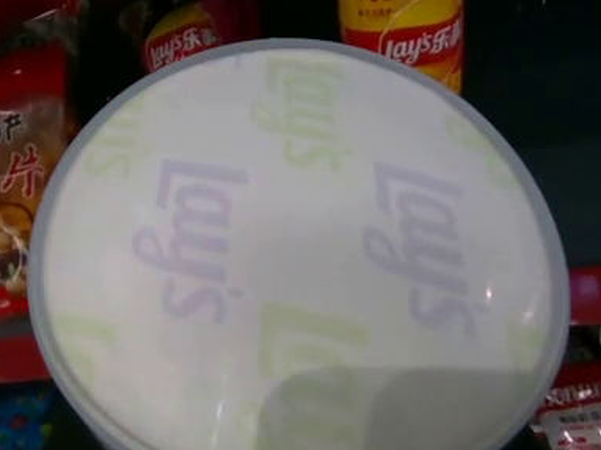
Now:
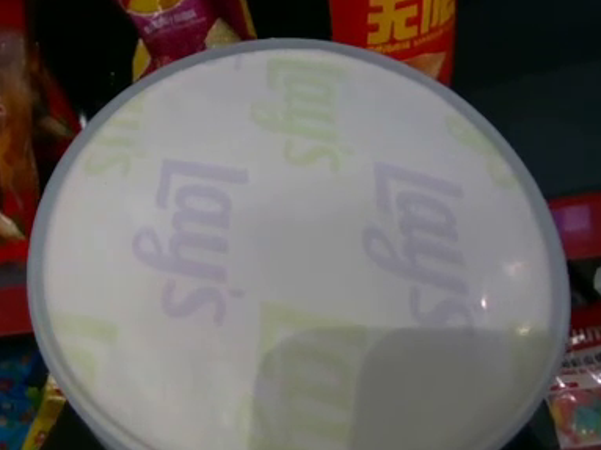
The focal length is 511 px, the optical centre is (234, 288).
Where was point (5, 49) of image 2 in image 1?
[45, 112]
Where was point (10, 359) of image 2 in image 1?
[26, 395]
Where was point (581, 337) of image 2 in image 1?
[587, 392]
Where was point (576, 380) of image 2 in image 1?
[584, 435]
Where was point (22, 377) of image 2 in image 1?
[38, 414]
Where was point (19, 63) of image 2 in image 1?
[57, 125]
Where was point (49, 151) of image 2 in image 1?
hidden
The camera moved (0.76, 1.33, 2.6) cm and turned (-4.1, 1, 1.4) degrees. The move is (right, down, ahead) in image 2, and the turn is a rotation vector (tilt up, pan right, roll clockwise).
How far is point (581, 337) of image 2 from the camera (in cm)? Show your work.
Match in image 1: (587, 392)
Lens distortion: small
Without the rotation = (587, 392) rotated by (4.1, -1, -1.4) degrees = (572, 345)
Parallax in x = 572 − 581 = -9 px, too small to triangulate
Depth by eye ≈ 62.6 cm
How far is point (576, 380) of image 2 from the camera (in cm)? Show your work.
Match in image 1: (584, 435)
Lens distortion: small
Without the rotation = (584, 435) rotated by (4.1, -1, -1.4) degrees = (568, 387)
Parallax in x = 568 − 576 = -8 px, too small to triangulate
Depth by eye ≈ 61.0 cm
